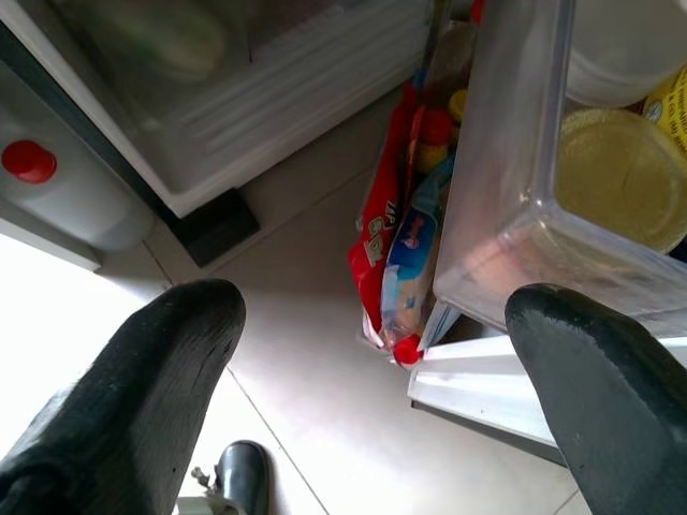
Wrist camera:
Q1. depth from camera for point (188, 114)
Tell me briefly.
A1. About 61.3 cm.

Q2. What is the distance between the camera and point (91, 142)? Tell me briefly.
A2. Looks like 43.6 cm.

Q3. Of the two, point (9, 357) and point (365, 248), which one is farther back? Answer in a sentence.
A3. Point (9, 357), it's more distant.

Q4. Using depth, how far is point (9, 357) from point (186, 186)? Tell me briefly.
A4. Close to 37.1 cm.

